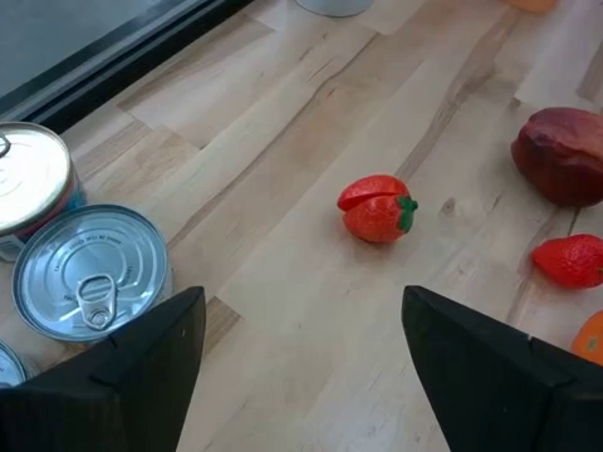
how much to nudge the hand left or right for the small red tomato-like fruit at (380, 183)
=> 61 mm to the right, more or less.
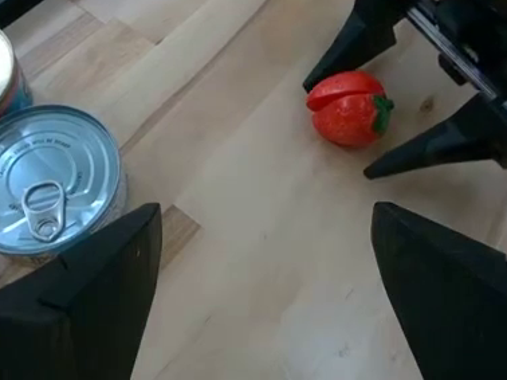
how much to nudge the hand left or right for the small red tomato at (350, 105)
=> 59 mm to the right, more or less.
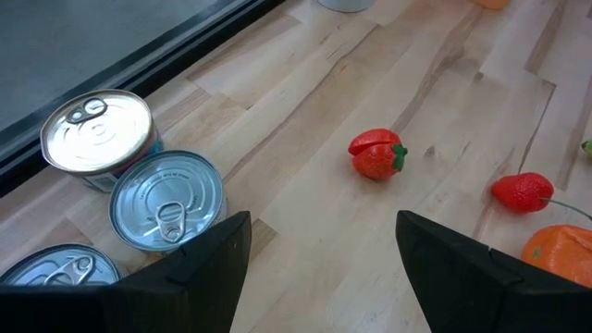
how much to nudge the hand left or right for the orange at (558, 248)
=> 178 mm to the right, more or less.
